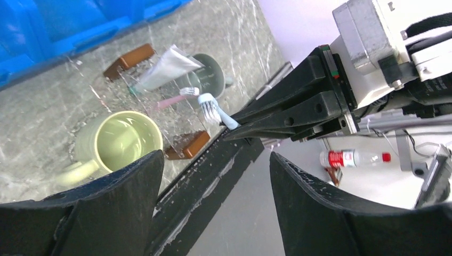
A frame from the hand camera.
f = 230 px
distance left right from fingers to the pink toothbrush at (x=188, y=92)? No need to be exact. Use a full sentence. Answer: The off-center distance of the pink toothbrush at (x=188, y=92) from the gripper centerline is 4 cm to the left.
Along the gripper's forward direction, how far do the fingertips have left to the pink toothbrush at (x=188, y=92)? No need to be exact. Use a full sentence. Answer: The approach depth from the fingertips to the pink toothbrush at (x=188, y=92) is about 12 cm.
